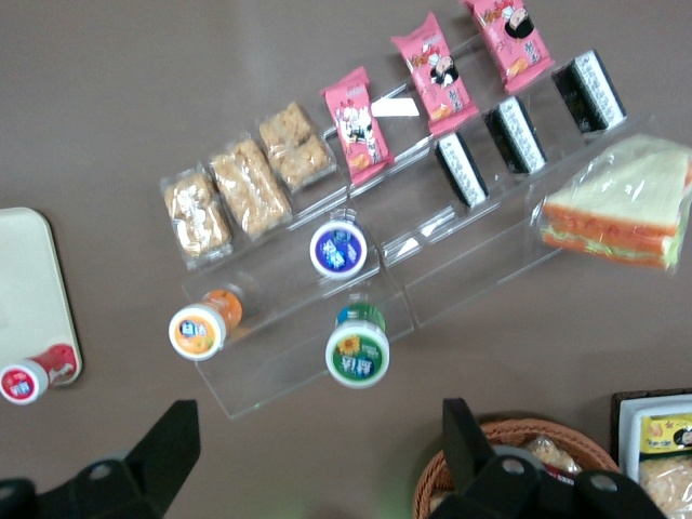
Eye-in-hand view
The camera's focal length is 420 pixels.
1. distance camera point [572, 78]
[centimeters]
40 centimeters
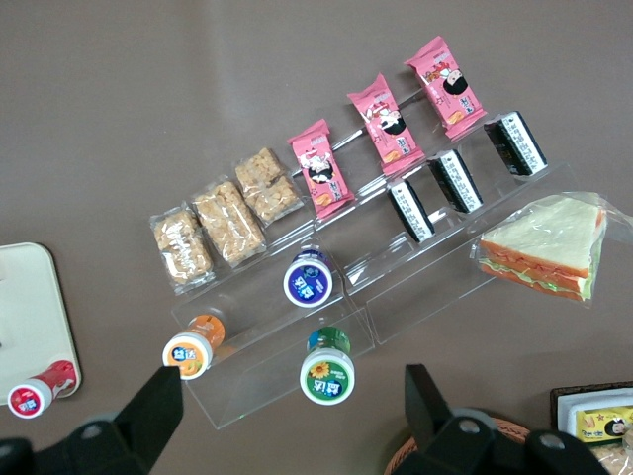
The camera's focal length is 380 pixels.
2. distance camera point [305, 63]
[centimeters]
56 centimeters
